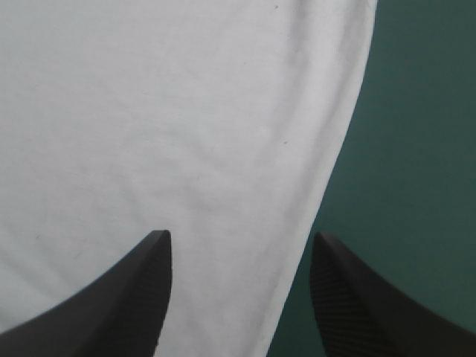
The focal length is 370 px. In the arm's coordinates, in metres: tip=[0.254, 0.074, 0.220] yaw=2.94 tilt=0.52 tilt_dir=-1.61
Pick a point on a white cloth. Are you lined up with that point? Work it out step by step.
White cloth: at (190, 118)
Spot straight below the gripper: (255, 235)
Offset right in the picture: about -0.051 m
Offset up in the picture: about 0.086 m
Picture right, in the arm's axes = (cos(yaw), sin(yaw)) = (cos(2.94), sin(2.94)) = (-0.980, 0.200)
Picture up, in the arm's axes = (-sin(yaw), cos(yaw)) = (-0.200, -0.980)
Move = offset right * picture right + offset up * picture up = -0.051 * (-0.980, 0.200) + 0.086 * (-0.200, -0.980) = (0.033, -0.094) m
Goal = tip + move = (0.254, 0.074) + (0.033, -0.094) = (0.287, -0.020) m
Length of the move = sqrt(0.033^2 + (-0.094)^2) = 0.100 m
Lined up (within 0.02 m)? 0.100 >= 0.02, so no
